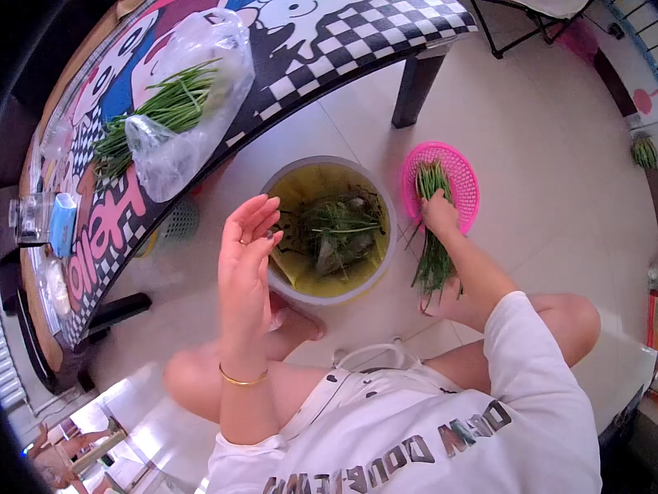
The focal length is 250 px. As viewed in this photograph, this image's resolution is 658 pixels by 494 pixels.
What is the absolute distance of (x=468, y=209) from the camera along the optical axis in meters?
0.615

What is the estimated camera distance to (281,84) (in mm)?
267

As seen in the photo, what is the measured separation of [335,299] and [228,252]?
0.244 meters

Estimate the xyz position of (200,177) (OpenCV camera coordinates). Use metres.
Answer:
(-0.191, -0.101, 0.329)

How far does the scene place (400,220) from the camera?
27.04 inches

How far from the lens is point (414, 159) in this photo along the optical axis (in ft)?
2.081

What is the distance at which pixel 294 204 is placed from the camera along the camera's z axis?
53.5 cm

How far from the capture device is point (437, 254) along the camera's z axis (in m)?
0.581

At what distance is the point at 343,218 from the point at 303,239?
112 mm

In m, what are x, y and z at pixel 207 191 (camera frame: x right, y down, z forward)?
(-0.408, -0.186, 0.765)

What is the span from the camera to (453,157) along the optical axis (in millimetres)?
614

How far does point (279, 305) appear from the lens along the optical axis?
27.80 inches

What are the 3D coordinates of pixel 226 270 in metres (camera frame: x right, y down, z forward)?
(-0.099, 0.022, 0.231)

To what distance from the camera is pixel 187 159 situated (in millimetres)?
260

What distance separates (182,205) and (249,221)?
535 mm
